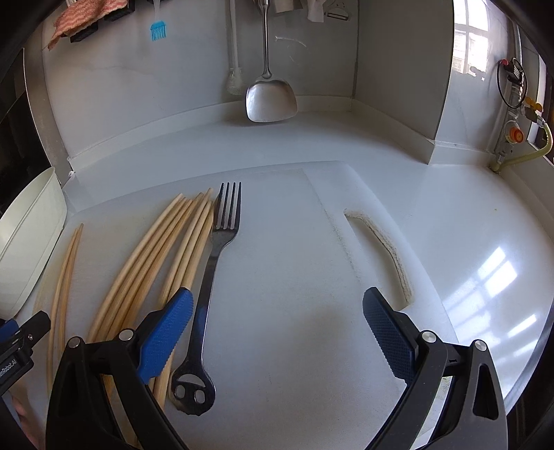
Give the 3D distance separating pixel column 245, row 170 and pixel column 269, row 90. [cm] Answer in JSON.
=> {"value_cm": 20.6}
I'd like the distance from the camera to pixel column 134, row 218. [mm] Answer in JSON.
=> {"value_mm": 179}
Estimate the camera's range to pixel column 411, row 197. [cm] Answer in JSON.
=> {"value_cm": 20.9}
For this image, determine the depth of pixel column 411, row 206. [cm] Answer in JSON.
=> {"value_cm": 19.9}
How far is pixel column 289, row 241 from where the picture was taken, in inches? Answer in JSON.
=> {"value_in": 6.2}
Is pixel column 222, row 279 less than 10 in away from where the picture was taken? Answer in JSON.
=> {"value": true}
